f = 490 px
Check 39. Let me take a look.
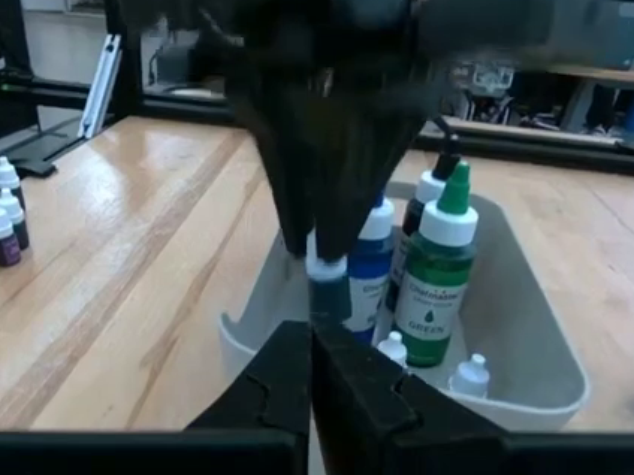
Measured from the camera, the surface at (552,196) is 23 inches away.
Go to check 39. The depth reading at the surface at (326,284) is 8 inches.
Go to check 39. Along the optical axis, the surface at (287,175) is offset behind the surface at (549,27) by 3 inches.
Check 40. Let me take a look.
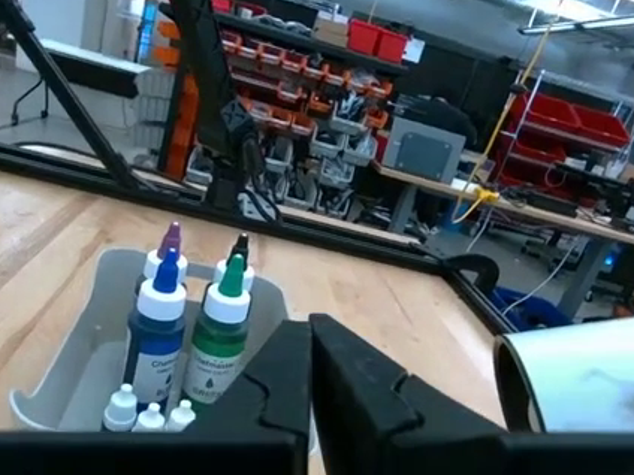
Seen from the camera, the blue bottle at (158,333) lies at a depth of 11 inches.
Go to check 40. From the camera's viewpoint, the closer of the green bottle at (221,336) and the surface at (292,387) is the surface at (292,387).
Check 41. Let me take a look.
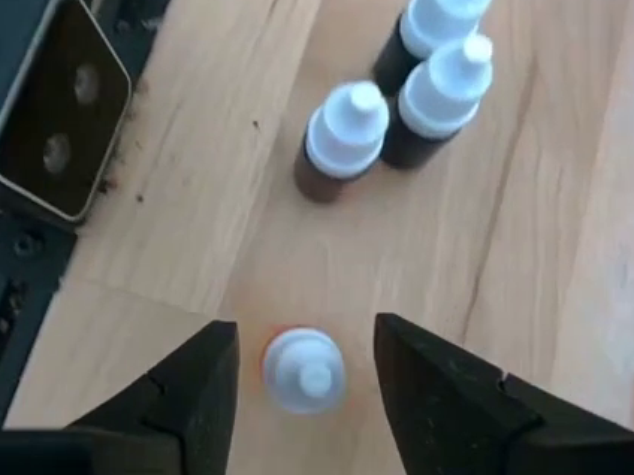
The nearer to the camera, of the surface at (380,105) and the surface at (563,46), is the surface at (380,105).
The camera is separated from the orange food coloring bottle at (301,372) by 4 inches.
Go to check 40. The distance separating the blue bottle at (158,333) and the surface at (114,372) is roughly 4 inches.
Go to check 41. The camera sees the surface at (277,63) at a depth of 6 inches.
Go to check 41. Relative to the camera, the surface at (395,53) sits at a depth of 5 inches.
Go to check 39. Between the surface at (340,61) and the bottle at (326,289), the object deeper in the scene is the bottle at (326,289).
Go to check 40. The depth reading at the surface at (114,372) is 13 inches.
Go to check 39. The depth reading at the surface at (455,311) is 11 inches.
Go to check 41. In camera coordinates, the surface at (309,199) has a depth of 6 inches.
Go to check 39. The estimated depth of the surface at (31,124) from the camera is 115 inches.
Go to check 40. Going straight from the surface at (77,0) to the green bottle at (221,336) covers 181 inches.
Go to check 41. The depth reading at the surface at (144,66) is 6 inches.
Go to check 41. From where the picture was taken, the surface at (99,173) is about 5 inches away.
